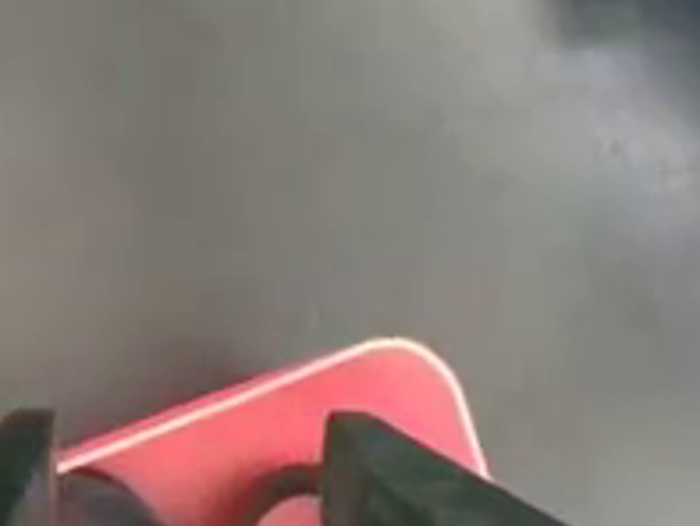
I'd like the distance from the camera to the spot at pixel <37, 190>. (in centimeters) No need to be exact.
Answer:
30 cm.
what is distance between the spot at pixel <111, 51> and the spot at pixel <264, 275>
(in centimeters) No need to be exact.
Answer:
8 cm.
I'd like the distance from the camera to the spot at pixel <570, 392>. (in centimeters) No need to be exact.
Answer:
37 cm.
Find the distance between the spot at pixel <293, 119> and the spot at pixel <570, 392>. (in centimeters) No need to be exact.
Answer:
12 cm.
